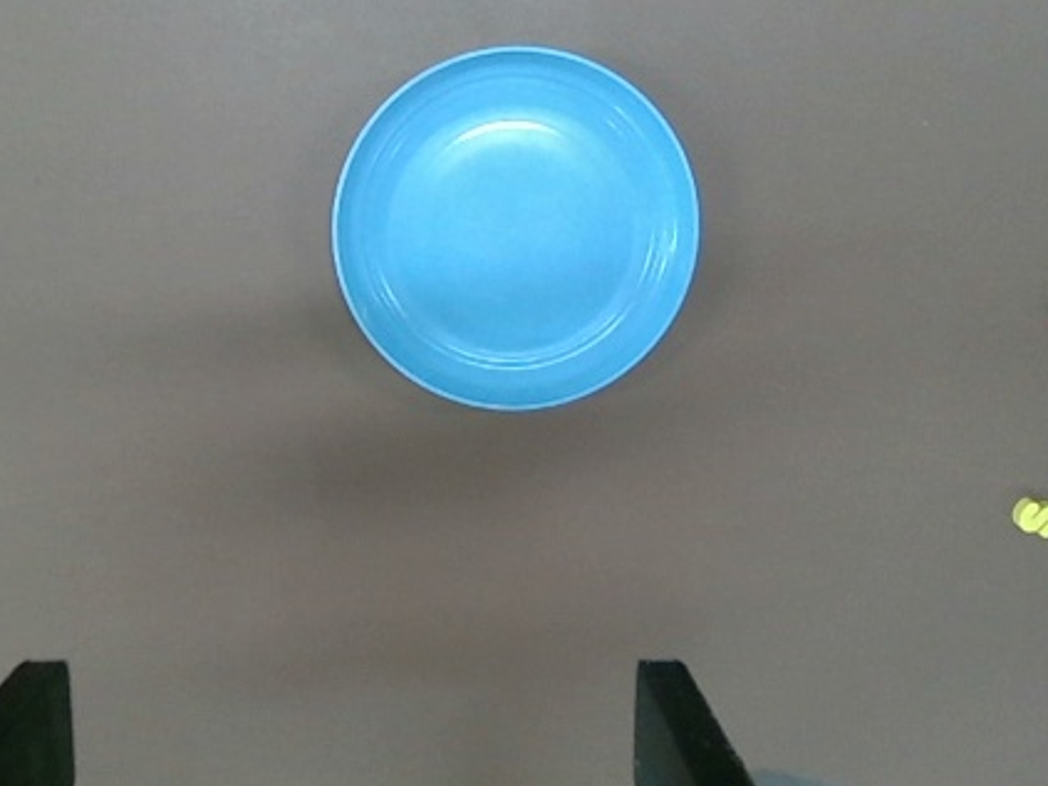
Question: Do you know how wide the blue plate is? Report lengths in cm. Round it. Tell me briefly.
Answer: The blue plate: about 20 cm.

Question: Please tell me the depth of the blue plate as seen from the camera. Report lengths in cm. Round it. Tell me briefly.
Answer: Around 53 cm.

